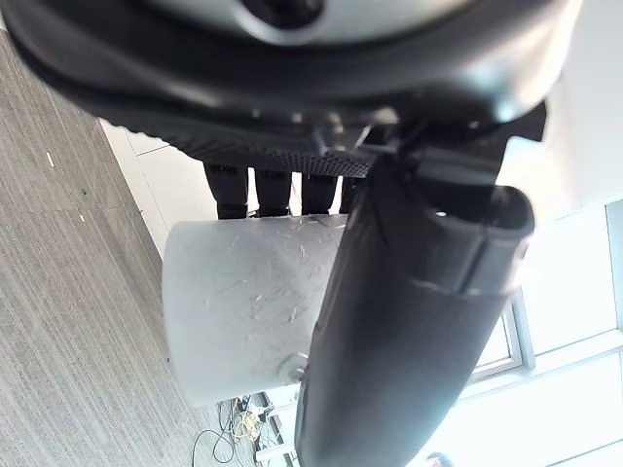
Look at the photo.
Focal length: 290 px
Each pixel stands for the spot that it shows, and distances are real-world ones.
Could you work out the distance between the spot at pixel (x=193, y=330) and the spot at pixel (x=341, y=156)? 0.076 m
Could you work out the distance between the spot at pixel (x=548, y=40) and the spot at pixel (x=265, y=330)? 0.100 m
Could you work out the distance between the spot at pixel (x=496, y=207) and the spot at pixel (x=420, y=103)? 0.022 m
